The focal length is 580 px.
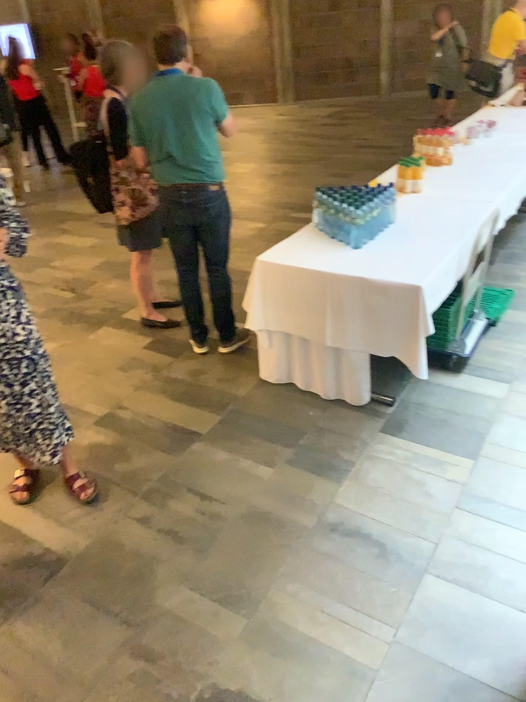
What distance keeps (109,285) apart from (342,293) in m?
2.50

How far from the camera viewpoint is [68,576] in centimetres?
223

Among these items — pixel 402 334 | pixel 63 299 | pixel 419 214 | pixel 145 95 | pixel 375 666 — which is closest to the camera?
pixel 375 666

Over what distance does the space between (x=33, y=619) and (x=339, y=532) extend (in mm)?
1169

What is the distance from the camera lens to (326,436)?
9.22 ft

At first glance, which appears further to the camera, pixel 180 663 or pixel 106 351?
pixel 106 351

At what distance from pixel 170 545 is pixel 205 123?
204 centimetres

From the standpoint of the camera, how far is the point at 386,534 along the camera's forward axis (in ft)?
7.43

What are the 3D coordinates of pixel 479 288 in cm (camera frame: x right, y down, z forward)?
(145, -37, 388)

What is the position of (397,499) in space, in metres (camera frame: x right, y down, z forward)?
(0.56, 0.64, 2.42)

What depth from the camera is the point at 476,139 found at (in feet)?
14.9

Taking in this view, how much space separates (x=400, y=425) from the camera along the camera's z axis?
2832 millimetres

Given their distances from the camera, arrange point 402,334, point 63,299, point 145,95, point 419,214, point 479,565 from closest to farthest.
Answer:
point 479,565 → point 402,334 → point 145,95 → point 419,214 → point 63,299

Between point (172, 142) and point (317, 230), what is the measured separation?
86 centimetres

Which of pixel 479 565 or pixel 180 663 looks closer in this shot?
pixel 180 663

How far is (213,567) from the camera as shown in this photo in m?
2.20

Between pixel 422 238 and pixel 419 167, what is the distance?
124 centimetres

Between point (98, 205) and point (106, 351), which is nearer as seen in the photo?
point (98, 205)

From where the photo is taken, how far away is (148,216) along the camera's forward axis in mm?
3318

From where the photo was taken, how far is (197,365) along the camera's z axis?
347 cm

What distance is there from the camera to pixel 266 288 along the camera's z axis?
9.44ft

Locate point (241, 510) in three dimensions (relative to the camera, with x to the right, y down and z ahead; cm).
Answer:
(-9, 70, 244)

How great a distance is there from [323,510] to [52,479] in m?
1.26
